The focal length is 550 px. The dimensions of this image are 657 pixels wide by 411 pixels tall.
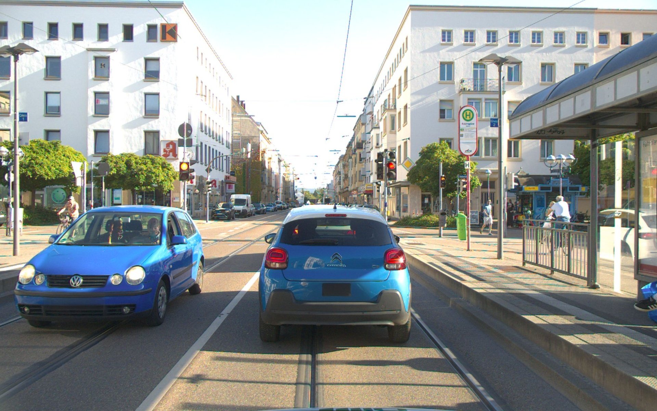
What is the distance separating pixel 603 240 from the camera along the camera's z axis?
856 centimetres

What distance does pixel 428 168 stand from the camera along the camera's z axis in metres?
38.7

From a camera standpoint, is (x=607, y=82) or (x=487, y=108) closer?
(x=607, y=82)

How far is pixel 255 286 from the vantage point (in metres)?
10.1

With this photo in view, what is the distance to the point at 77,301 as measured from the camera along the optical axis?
6.55m

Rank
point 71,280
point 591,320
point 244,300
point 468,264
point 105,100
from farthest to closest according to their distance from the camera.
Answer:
point 105,100
point 468,264
point 244,300
point 71,280
point 591,320

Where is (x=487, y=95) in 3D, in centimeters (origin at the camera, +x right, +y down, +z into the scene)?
(1329, -886, 4794)

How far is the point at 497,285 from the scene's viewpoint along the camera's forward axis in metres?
8.31

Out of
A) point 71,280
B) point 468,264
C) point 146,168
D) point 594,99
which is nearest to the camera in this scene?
point 594,99

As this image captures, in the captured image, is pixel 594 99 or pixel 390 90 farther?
pixel 390 90

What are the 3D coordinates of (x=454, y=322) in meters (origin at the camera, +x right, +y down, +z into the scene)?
(1.58, 1.50, 7.27)

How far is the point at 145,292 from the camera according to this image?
6690mm

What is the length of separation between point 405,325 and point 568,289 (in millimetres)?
3350

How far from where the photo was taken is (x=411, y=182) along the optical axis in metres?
42.1

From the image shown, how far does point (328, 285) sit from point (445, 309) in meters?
2.99

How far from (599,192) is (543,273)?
2017 mm

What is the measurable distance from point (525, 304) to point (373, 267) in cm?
207

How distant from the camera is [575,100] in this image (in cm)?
657

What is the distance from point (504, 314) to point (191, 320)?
3.96 m

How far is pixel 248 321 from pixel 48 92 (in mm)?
47933

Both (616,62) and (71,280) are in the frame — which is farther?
(71,280)

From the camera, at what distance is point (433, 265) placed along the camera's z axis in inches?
424

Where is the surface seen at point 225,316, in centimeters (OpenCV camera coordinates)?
(-145, 145, 740)
